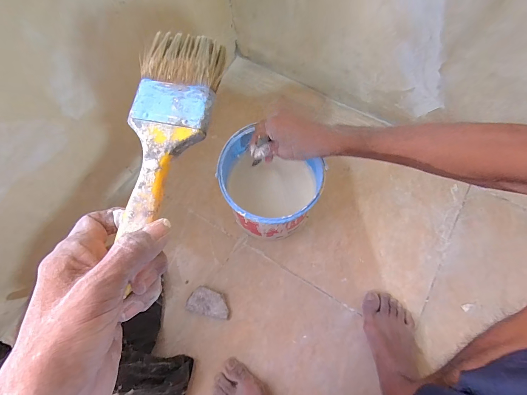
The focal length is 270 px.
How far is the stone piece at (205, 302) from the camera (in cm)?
54.8
